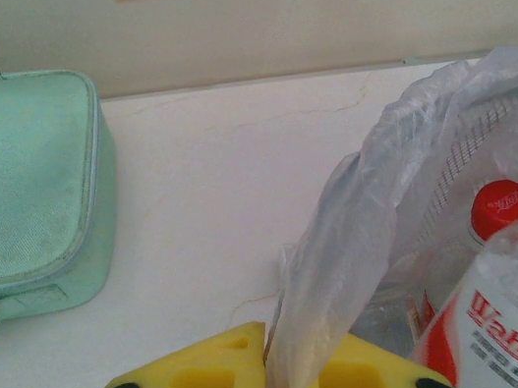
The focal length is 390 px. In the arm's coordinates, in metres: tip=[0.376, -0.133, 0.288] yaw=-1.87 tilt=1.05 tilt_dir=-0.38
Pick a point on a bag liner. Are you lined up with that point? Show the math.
Bag liner: pixel (349, 256)
Where the gripper would land if lowered straight down: (277, 340)
Error right in the image ≈ 0.012 m
Error up in the image ≈ 0.010 m
Image right, in the arm's axes = (cos(yaw), sin(yaw)) = (cos(-1.87), sin(-1.87)) = (-0.295, -0.956)
Image up, in the arm's axes = (-sin(yaw), cos(yaw)) = (0.956, -0.295)
Move = error right · image right + error up · image up = 0.012 · (-0.295, -0.956) + 0.010 · (0.956, -0.295) = (0.006, -0.014) m
Target = tip + move = (0.376, -0.133) + (0.006, -0.014) = (0.382, -0.147) m
Distance to move = √(0.006² + (-0.014)²) = 0.015 m
Lined up (within 0.02 m)? 0.015 < 0.02, so yes
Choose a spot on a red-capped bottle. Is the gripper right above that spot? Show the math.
Red-capped bottle: pixel (504, 206)
Where the gripper would land if lowered straight down: (277, 340)
Error right in the image ≈ 0.106 m
Error up in the image ≈ 0.066 m
Image right, in the arm's axes = (cos(yaw), sin(yaw)) = (cos(-1.87), sin(-1.87)) = (-0.295, -0.956)
Image up, in the arm's axes = (-sin(yaw), cos(yaw)) = (0.956, -0.295)
Move = error right · image right + error up · image up = 0.106 · (-0.295, -0.956) + 0.066 · (0.956, -0.295) = (0.032, -0.121) m
Target = tip + move = (0.376, -0.133) + (0.032, -0.121) = (0.408, -0.254) m
Distance to move = √(0.032² + (-0.121)²) = 0.125 m
Lined up (within 0.02 m)? 0.125 ≥ 0.02, so no
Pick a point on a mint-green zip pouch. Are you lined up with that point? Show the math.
Mint-green zip pouch: pixel (16, 188)
Where the gripper would land if lowered straight down: (277, 340)
Error right in the image ≈ -0.191 m
Error up in the image ≈ 0.159 m
Image right, in the arm's axes = (cos(yaw), sin(yaw)) = (cos(-1.87), sin(-1.87)) = (-0.295, -0.956)
Image up, in the arm's axes = (-sin(yaw), cos(yaw)) = (0.956, -0.295)
Move = error right · image right + error up · image up = -0.191 · (-0.295, -0.956) + 0.159 · (0.956, -0.295) = (0.208, 0.136) m
Target = tip + move = (0.376, -0.133) + (0.208, 0.136) = (0.584, 0.003) m
Distance to move = √(0.208² + 0.136²) = 0.249 m
Lined up (within 0.02 m)? 0.249 ≥ 0.02, so no
